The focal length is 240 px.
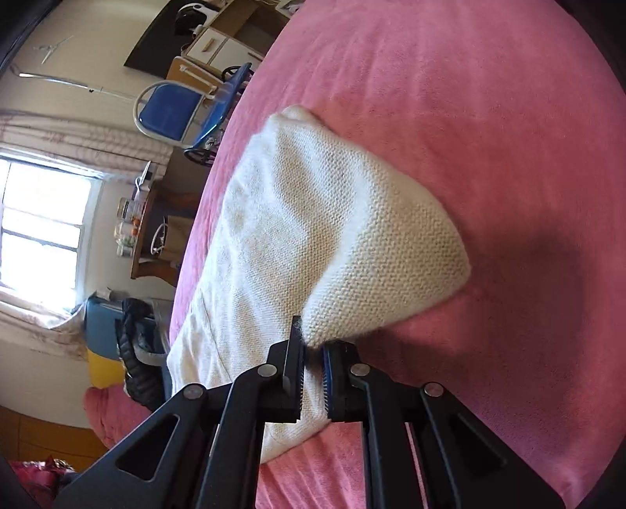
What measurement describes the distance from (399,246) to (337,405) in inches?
2.77

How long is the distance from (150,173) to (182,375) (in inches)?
45.63

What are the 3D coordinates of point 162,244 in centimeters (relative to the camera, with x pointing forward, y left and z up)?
(115.7, 81.6, 9.1)

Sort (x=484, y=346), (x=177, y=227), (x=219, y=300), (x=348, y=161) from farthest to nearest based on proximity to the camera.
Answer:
(x=177, y=227)
(x=219, y=300)
(x=348, y=161)
(x=484, y=346)

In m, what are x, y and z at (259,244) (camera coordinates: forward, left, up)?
(0.200, 0.042, 0.014)

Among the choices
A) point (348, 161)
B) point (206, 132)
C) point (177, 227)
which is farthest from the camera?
point (177, 227)

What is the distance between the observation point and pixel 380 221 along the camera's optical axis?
106 mm

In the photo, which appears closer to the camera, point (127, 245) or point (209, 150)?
point (209, 150)

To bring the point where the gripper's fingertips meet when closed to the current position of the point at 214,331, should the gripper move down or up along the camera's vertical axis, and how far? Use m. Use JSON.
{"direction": "down", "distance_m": 0.045}

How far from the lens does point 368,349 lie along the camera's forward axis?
5.36 inches

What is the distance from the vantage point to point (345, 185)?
0.138 meters

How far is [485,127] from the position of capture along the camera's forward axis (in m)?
0.096

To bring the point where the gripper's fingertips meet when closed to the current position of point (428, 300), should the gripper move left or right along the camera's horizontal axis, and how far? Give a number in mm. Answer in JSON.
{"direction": "right", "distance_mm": 56}

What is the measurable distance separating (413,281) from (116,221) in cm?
192.2

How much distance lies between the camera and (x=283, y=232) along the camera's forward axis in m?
0.179

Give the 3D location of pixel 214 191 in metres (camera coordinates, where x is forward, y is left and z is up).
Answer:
(0.418, 0.179, 0.132)

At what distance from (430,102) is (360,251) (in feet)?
0.401

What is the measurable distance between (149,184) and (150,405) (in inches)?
46.18

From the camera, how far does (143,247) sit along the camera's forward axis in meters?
1.157

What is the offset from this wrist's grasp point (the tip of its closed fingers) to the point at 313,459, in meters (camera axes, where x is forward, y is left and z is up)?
(0.012, -0.002, -0.119)

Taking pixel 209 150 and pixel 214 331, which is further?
pixel 209 150

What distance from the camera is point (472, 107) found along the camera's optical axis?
0.334 feet

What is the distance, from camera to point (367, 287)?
0.342 feet

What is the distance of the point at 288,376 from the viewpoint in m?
0.078

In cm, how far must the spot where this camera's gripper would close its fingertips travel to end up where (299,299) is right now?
3.3

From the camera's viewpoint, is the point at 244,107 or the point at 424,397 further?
the point at 244,107

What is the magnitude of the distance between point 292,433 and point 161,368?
4.142 ft
